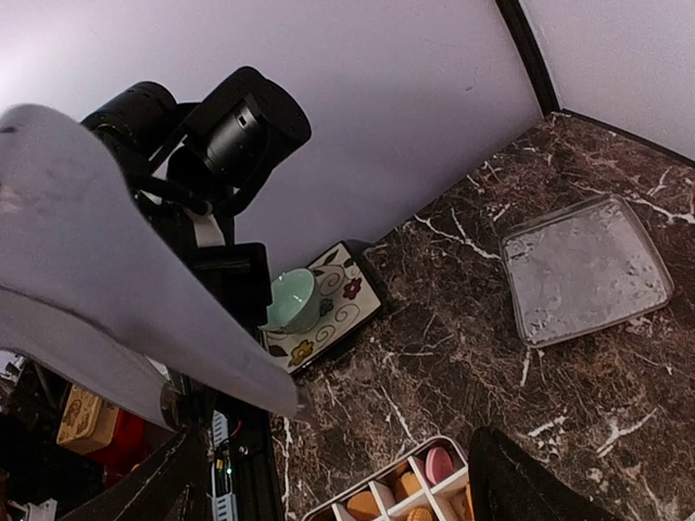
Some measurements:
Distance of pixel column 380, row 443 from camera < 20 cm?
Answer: nope
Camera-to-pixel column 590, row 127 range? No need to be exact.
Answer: 50 cm
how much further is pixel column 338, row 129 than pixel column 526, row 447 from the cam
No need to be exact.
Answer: 29 cm
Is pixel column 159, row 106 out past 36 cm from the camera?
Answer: nope
